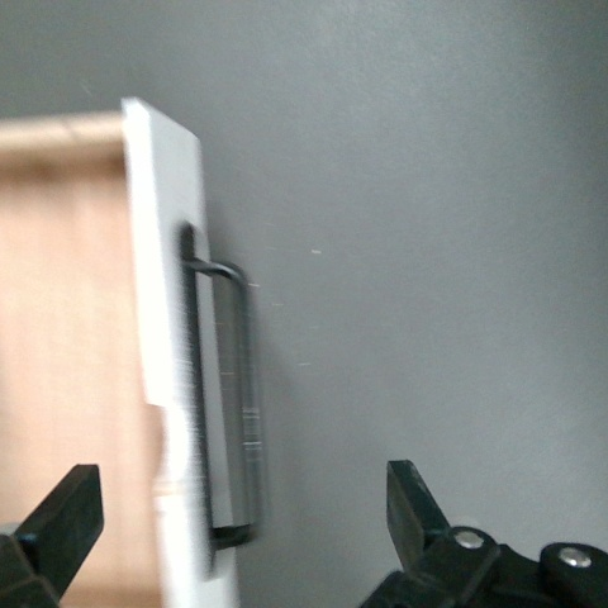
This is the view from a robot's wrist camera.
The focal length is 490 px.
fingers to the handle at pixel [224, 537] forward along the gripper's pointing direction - 12.7cm.
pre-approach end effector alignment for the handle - 2.2cm left, 8.8cm down.
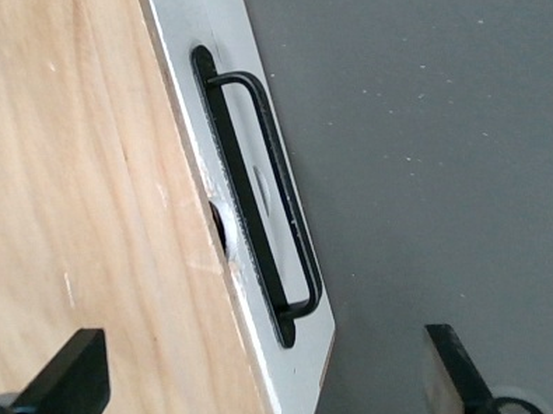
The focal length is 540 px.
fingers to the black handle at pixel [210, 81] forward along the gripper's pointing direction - 17.5cm.
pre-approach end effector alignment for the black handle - 4.5cm left, 9.3cm up.
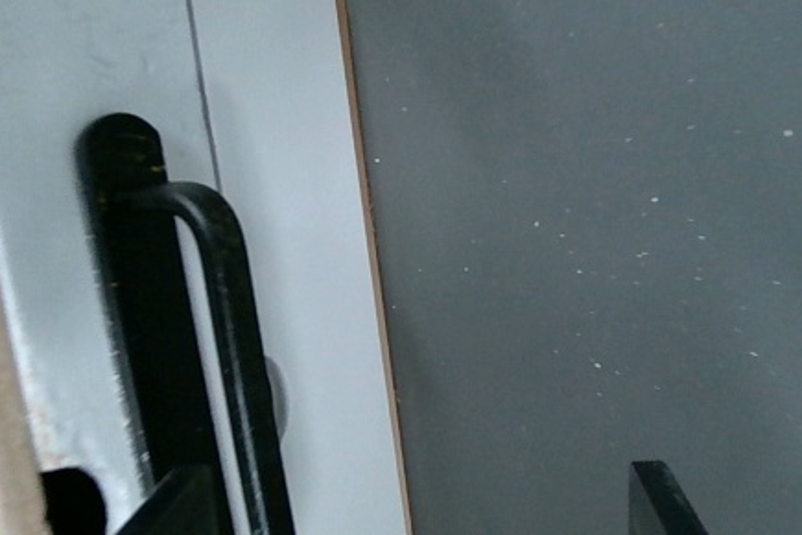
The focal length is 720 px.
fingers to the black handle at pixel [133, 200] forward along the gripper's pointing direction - 4.0cm.
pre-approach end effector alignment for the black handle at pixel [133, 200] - 8.3cm left, 7.0cm up.
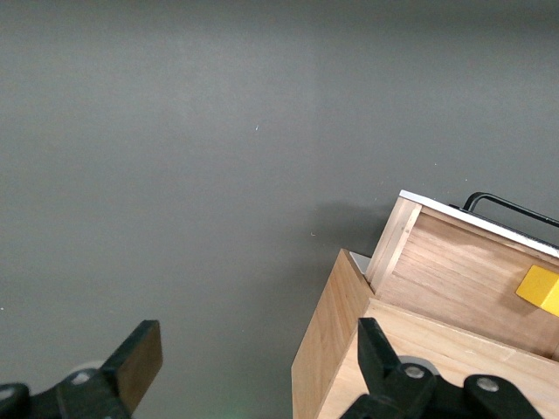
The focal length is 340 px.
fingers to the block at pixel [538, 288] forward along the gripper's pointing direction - 27.6cm.
